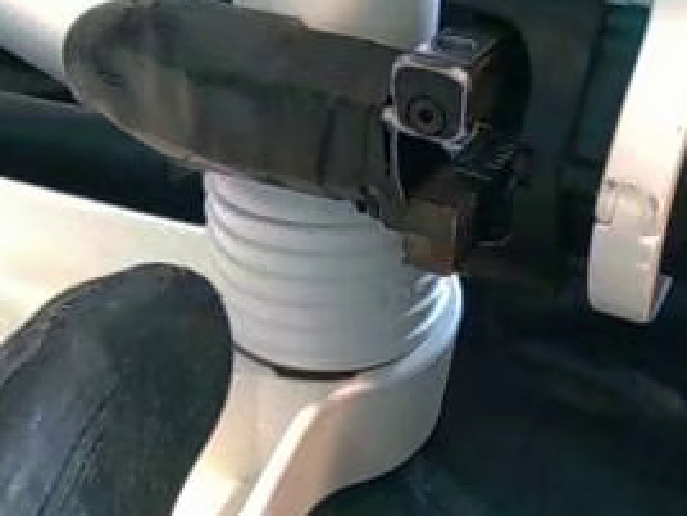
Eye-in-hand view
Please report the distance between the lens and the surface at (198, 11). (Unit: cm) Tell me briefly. The distance from the camera to the surface at (198, 11) is 17.3 centimetres.
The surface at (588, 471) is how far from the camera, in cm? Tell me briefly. The camera sees the surface at (588, 471) at a depth of 22.1 centimetres.
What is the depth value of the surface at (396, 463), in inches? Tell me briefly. The camera is separated from the surface at (396, 463) by 8.8 inches.
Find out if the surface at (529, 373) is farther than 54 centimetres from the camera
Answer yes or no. No.
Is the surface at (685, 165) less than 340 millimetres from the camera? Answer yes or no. Yes.
